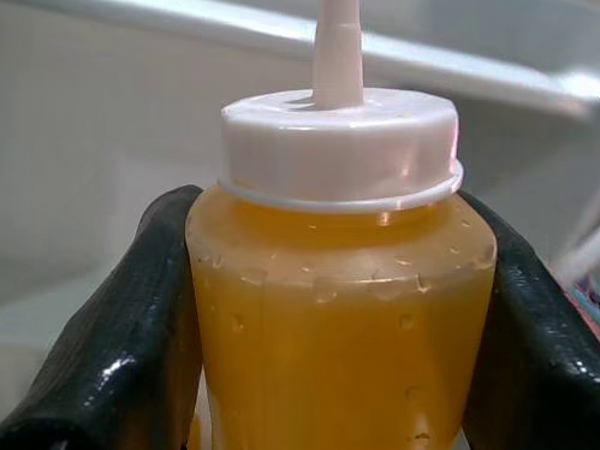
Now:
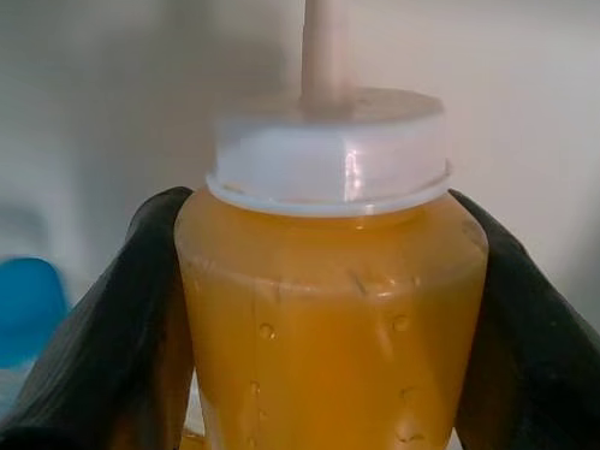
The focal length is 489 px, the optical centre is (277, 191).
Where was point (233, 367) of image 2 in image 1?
moved
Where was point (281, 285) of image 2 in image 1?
moved
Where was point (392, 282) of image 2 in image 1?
moved
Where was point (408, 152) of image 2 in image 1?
moved
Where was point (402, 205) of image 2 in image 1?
moved
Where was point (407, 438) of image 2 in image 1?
moved
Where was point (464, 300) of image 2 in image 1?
on the gripper
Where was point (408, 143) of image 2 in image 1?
moved
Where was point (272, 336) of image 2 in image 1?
moved
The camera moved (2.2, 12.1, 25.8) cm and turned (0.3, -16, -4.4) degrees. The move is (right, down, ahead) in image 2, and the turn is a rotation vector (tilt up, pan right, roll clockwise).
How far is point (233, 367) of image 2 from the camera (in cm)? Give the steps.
Same point in image 1: it moved, so can't triangulate
Depth by eye ≈ 6.4 cm
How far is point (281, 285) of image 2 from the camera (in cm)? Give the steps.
Same point in image 1: it moved, so can't triangulate
Depth by eye ≈ 5.7 cm
